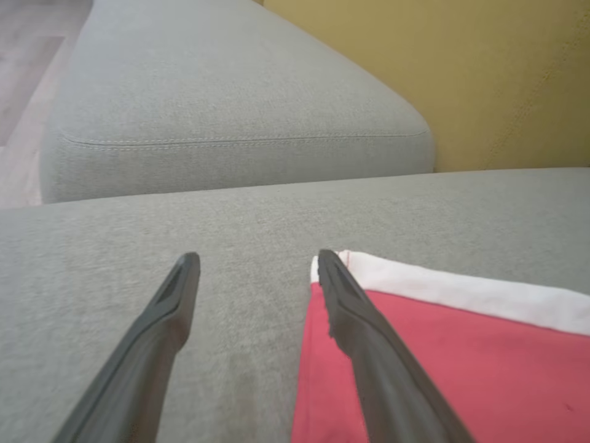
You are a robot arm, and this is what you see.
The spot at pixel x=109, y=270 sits 13.9 cm from the camera.
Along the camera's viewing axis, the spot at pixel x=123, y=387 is 5.5 cm out.
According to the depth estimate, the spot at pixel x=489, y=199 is 26.5 cm from the camera.
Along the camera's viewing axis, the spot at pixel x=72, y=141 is 29.2 cm out.
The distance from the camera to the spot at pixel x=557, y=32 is 39.5 cm.
